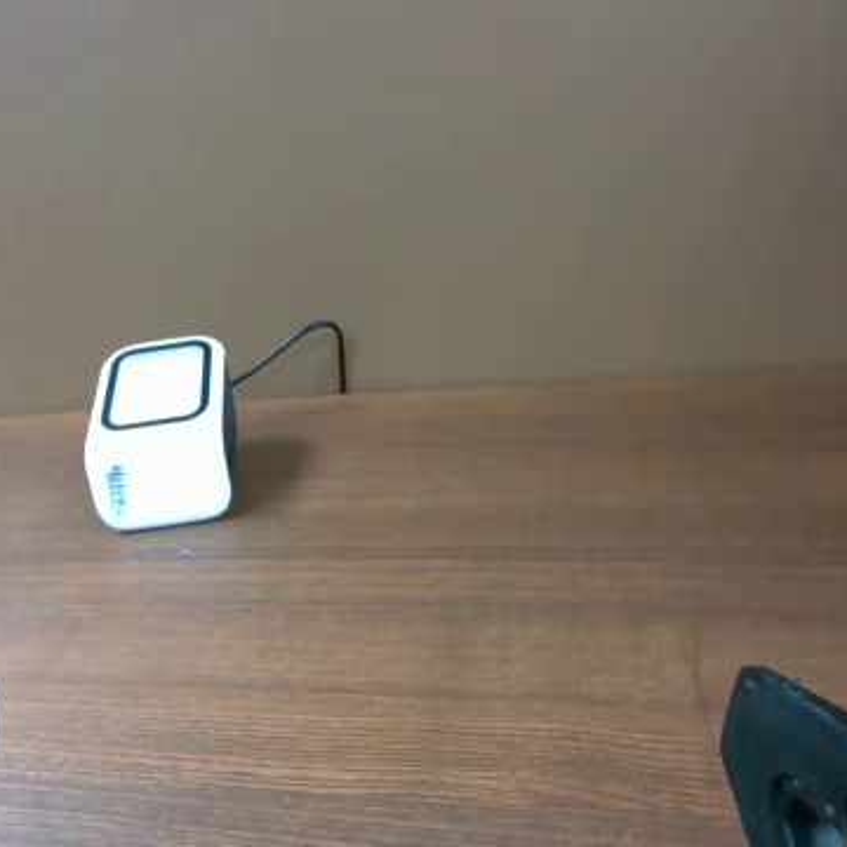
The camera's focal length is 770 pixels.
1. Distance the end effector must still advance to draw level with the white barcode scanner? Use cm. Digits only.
35
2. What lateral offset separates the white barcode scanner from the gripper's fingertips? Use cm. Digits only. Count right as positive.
-13
